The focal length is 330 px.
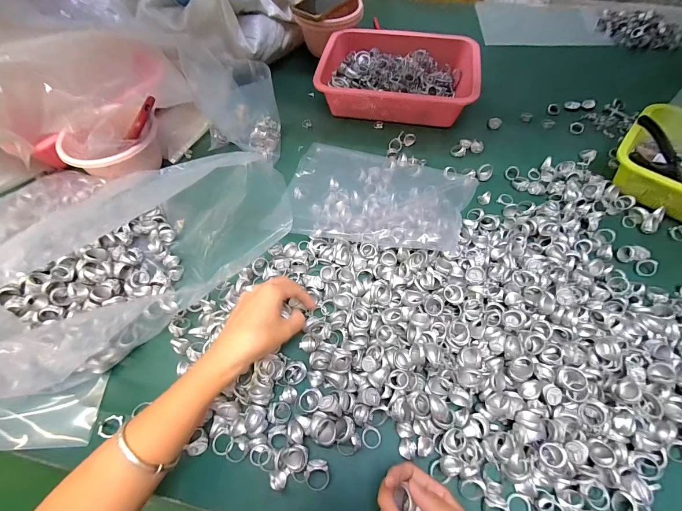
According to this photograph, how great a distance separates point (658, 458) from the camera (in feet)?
1.101

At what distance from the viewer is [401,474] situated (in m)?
0.313

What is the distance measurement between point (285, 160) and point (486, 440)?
0.524 meters

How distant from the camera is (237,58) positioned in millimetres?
681

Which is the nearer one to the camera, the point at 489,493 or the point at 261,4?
the point at 489,493

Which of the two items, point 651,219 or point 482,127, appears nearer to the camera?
point 651,219

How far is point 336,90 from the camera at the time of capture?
63.1 centimetres

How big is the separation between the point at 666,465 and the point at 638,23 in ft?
3.301

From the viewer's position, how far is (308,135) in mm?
657

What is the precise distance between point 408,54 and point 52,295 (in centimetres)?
75.7

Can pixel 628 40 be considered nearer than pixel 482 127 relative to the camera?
No

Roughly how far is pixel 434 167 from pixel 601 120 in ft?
1.209

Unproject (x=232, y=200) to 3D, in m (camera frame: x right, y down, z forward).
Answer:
(-0.150, -0.076, 0.455)

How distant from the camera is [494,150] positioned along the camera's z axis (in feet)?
2.053

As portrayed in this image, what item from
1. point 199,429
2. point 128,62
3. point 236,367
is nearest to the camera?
point 236,367

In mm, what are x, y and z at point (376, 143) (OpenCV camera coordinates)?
(71, -224, 658)

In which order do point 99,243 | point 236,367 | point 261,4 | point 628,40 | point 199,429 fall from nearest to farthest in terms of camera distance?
1. point 236,367
2. point 199,429
3. point 99,243
4. point 261,4
5. point 628,40

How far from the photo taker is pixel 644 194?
544mm

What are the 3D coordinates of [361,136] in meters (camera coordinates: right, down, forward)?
(0.042, -0.243, 0.672)

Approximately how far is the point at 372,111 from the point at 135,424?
0.610 meters

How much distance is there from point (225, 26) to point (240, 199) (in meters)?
0.451

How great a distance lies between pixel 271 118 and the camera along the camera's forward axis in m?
0.640

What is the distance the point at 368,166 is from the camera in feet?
1.915
